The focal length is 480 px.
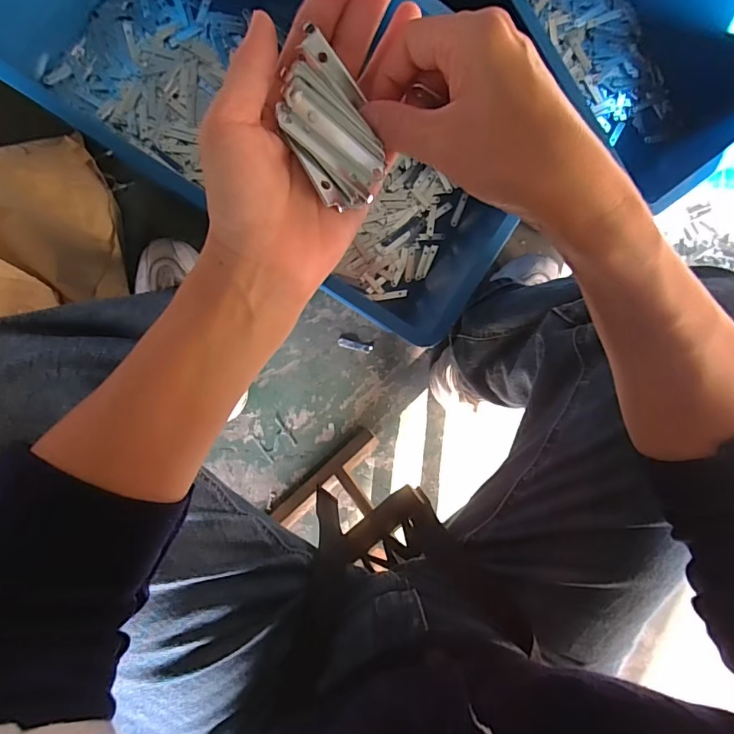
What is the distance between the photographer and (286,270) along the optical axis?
0.211m

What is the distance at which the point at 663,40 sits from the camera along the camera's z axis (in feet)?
2.212

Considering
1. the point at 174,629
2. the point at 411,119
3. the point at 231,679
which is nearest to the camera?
the point at 411,119

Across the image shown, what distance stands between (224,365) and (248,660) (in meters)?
0.240

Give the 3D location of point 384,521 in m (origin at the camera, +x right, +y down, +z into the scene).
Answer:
(0.018, 0.159, 0.491)

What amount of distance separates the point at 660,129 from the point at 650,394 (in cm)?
68.8

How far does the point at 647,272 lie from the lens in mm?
188

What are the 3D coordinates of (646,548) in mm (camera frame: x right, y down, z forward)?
(186, 121, 317)

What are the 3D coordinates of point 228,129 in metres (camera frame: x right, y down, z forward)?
(-0.057, -0.098, 0.196)

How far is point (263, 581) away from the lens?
347mm

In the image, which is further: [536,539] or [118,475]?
[536,539]

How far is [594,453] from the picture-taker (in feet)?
1.078

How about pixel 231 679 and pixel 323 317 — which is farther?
pixel 323 317

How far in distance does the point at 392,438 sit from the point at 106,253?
1.559 ft

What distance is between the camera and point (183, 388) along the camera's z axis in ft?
0.680

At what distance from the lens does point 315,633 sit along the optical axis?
1.181 ft

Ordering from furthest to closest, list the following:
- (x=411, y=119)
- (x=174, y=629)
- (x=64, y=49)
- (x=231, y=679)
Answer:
1. (x=64, y=49)
2. (x=231, y=679)
3. (x=174, y=629)
4. (x=411, y=119)

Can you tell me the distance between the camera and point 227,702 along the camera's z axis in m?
0.331

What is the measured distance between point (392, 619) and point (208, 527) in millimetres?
153

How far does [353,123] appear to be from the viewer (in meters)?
0.218

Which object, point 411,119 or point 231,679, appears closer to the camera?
point 411,119

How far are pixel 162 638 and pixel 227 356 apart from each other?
0.640 ft

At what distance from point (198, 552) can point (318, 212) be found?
22.9 centimetres
